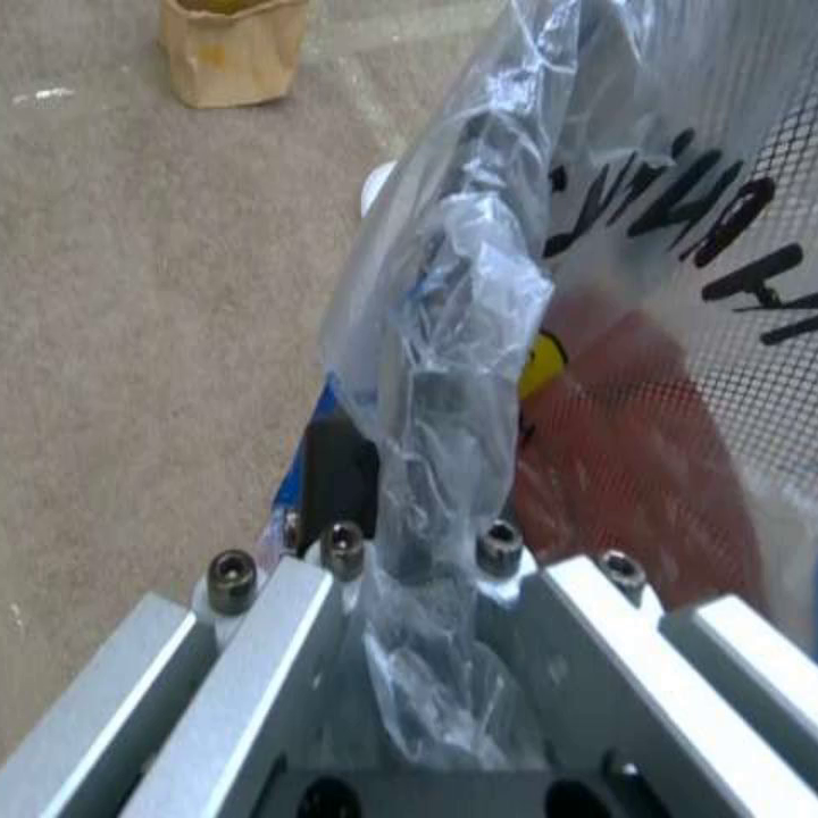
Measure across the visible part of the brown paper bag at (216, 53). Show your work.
Physical size ≈ 14.9 cm
Opposite edges: (167, 53), (299, 53)
Size in the image = 299 − 167 = 132 px
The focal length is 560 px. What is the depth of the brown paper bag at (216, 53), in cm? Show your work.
Distance from the camera = focal length × physical size / size in the image = 560 × 14.9 / 132 = 63.2 cm
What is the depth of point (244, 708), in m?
0.068
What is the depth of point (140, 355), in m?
0.489
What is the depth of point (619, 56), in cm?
12.5
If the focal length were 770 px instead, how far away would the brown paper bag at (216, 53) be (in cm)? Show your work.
Distance from the camera = focal length × physical size / size in the image = 770 × 14.9 / 132 = 86.9 cm
